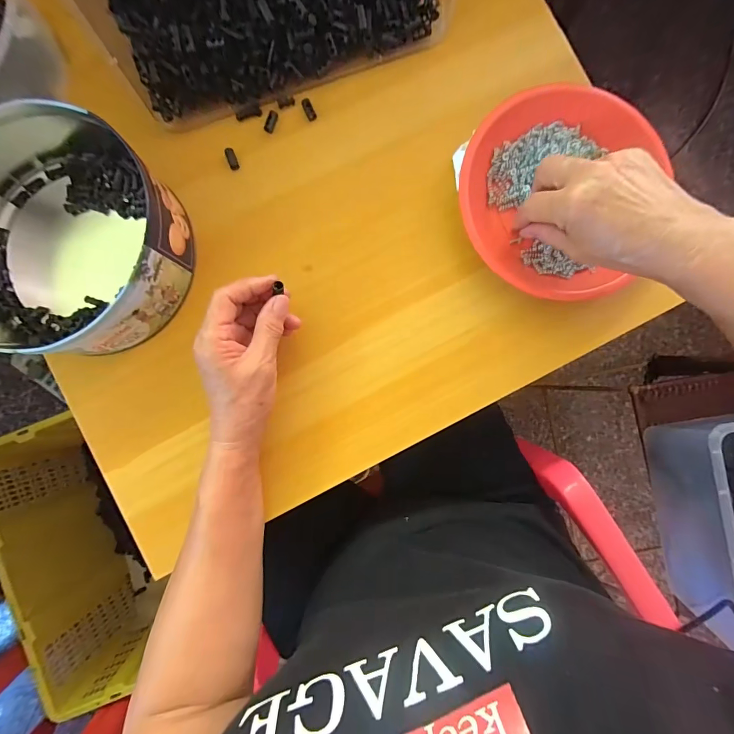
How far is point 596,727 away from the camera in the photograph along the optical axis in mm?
147

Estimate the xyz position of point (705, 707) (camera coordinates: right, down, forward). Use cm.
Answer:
(12.7, 12.8, 14.1)

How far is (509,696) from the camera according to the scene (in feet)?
0.544

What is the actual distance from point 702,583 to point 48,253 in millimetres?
855

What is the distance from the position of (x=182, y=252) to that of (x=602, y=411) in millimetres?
939

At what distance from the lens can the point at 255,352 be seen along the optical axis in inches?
11.75

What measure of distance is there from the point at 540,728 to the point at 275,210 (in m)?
0.404

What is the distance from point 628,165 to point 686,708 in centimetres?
30.7

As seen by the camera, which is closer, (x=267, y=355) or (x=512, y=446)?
(x=267, y=355)

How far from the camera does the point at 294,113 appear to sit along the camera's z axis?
0.368 m

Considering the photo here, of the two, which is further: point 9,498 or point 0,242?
point 9,498

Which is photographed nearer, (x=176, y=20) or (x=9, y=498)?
(x=176, y=20)

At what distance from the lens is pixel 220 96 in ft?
1.156

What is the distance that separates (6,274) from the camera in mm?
352

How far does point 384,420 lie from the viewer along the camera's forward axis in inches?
14.16

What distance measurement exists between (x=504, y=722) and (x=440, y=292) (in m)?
0.306

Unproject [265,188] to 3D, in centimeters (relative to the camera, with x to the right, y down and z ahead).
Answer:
(-10.0, -17.6, 36.8)

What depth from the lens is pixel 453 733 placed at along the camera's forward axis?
6.49 inches

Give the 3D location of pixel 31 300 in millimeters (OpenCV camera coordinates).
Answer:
(-324, -64, 361)

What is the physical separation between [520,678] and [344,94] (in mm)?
464

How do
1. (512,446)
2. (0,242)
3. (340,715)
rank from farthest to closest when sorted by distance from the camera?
(512,446) → (0,242) → (340,715)

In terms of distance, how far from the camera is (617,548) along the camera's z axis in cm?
39.8

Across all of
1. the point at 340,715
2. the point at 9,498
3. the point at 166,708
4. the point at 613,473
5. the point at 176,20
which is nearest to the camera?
the point at 340,715
